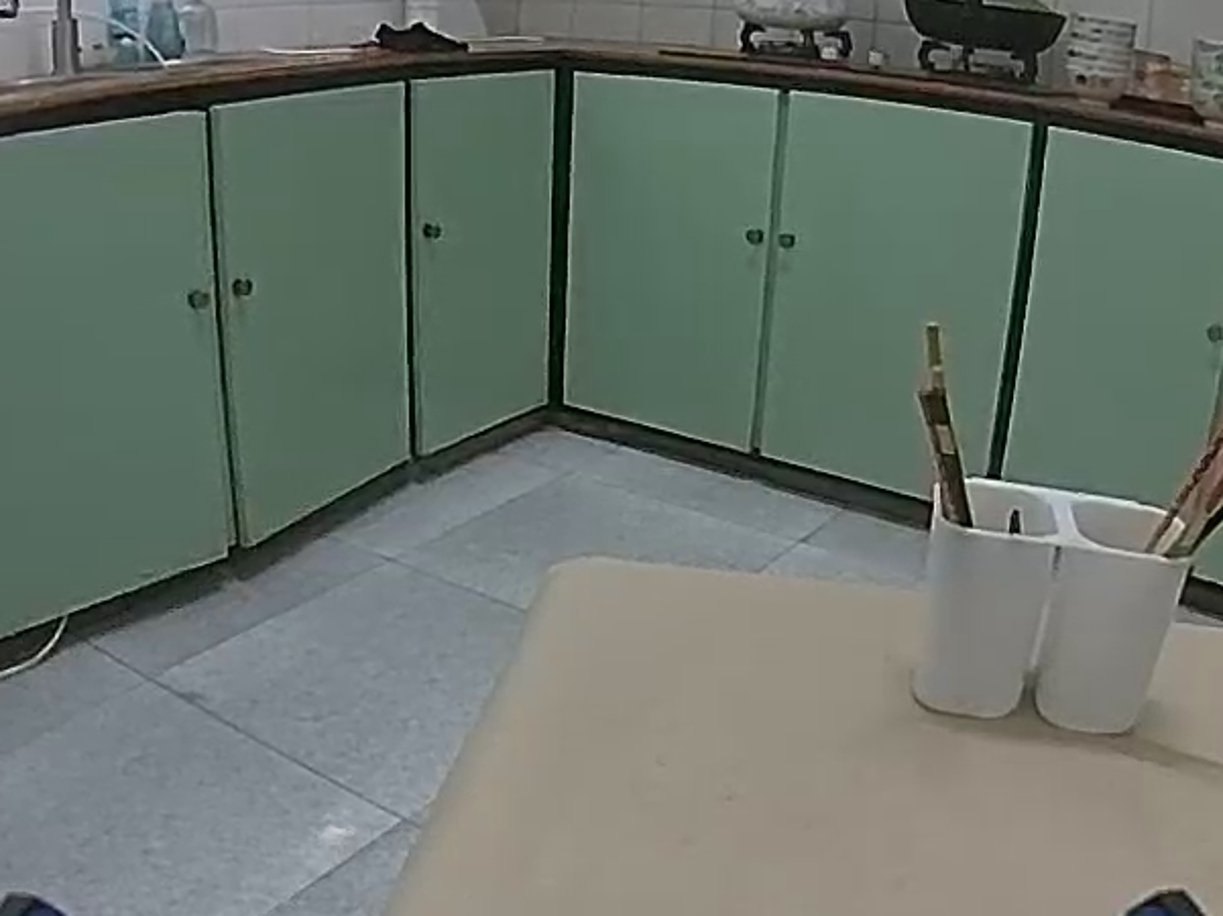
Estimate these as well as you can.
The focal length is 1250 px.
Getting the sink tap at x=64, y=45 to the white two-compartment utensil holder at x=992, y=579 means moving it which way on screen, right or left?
right
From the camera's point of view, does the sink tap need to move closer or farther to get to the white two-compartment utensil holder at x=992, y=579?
closer
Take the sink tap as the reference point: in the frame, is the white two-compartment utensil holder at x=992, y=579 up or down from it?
down
